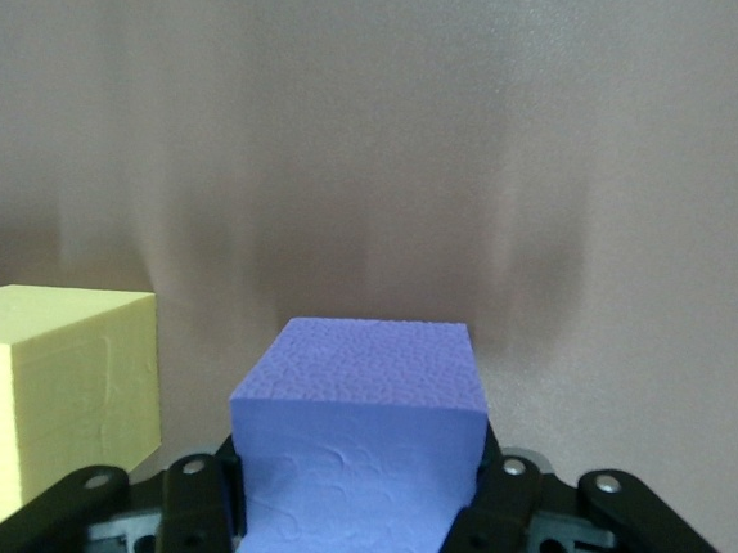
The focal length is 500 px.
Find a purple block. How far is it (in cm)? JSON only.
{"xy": [360, 414], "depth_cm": 11.3}
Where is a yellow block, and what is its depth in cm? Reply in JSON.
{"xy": [71, 376], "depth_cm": 14.6}
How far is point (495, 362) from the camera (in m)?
0.17
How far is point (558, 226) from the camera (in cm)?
16.5
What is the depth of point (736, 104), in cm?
15.5
